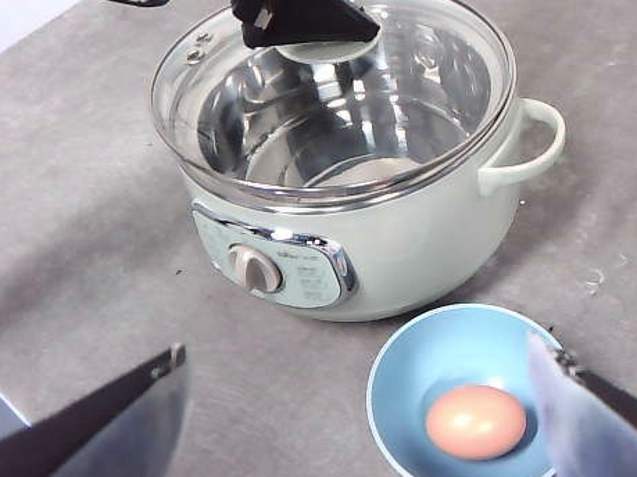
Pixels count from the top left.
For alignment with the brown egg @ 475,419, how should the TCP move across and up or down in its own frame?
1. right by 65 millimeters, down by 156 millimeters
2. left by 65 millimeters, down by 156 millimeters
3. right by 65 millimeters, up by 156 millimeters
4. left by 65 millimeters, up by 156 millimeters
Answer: 1.
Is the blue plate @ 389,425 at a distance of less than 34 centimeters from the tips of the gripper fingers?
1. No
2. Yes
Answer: 2.
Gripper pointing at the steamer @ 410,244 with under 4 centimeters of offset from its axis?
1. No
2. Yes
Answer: 1.
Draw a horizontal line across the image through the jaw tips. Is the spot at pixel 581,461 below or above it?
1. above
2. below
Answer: 2.
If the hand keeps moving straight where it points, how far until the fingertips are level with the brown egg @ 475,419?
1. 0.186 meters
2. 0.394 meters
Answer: 1.
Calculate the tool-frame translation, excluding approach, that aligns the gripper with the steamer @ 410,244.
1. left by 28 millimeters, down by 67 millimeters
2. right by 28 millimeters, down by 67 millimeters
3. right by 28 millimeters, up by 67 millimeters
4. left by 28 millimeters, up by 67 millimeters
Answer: 2.
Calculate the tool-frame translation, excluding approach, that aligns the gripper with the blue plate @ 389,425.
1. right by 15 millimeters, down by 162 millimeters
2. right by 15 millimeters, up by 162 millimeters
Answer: 1.
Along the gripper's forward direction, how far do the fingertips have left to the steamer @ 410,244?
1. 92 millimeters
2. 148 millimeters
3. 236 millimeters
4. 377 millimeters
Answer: 3.
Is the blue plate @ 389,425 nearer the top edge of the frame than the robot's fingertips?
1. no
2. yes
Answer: 1.
